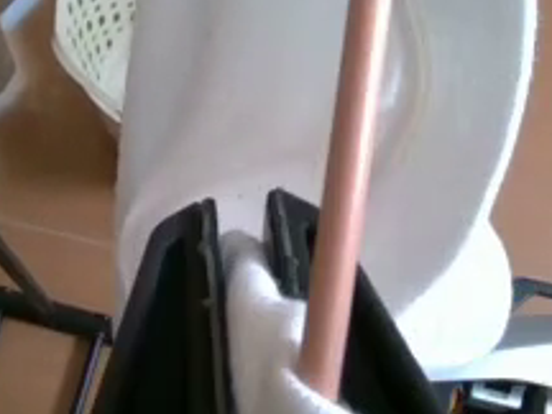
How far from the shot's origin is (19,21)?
4.773 feet

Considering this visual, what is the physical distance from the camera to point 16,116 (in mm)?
1393

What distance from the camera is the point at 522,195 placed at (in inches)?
55.75

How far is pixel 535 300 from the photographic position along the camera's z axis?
4.114ft

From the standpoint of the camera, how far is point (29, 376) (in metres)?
1.246

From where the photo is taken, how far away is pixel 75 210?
4.414 ft

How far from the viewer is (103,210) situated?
1.342 metres

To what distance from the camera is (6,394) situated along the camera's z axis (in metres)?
1.234
